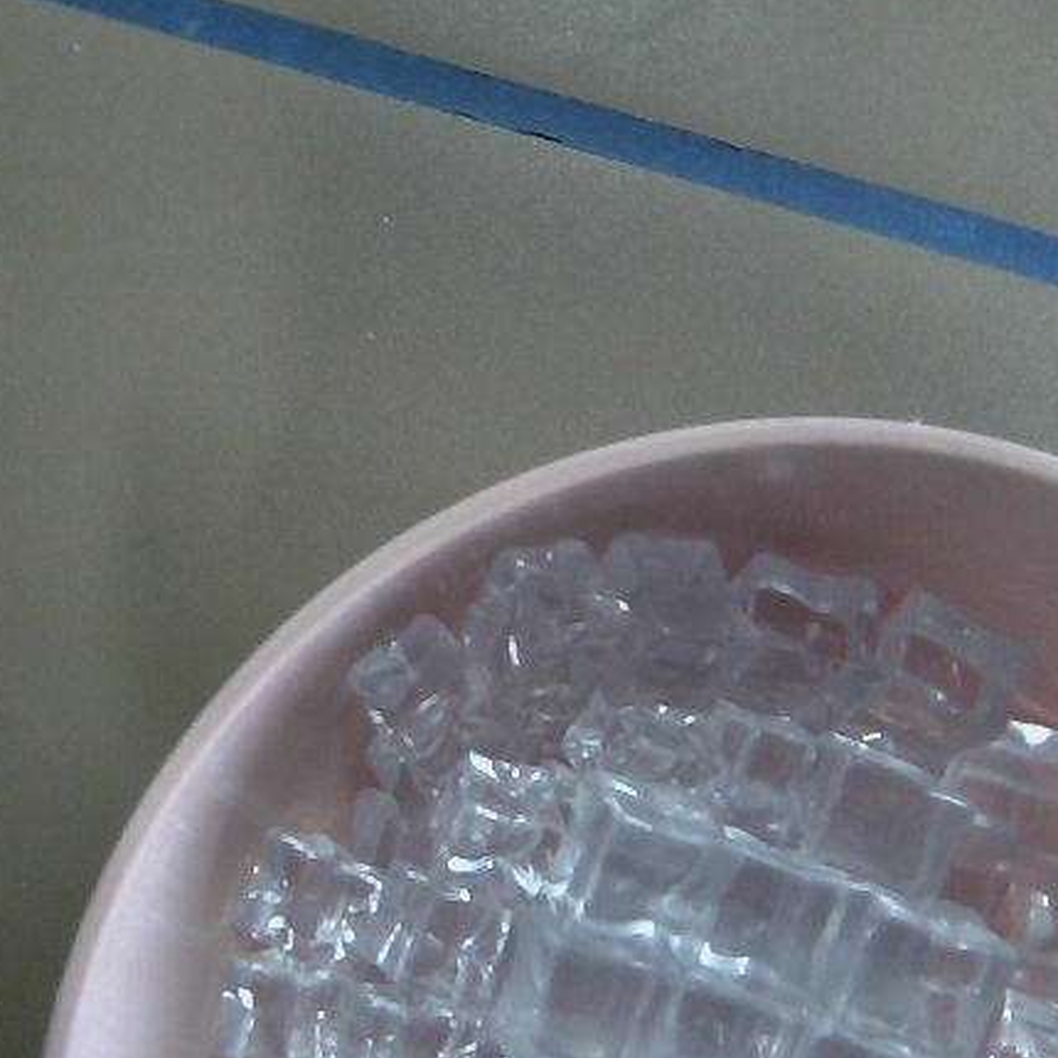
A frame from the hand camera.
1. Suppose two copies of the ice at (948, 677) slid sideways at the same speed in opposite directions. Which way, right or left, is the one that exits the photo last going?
left
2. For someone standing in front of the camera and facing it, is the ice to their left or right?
left
